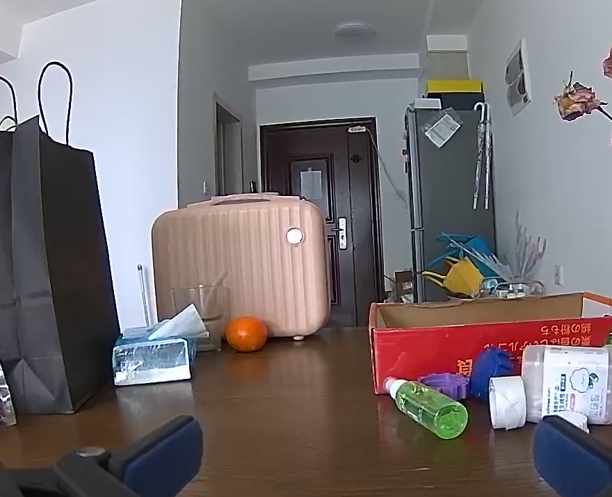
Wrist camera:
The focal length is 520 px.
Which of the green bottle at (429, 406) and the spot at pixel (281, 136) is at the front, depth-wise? The green bottle at (429, 406).
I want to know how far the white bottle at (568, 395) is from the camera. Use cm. Approximately 37.6 cm.
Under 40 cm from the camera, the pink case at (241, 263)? No.
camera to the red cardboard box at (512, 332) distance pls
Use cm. Approximately 50.8 cm.
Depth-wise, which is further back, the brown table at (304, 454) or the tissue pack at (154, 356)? The tissue pack.
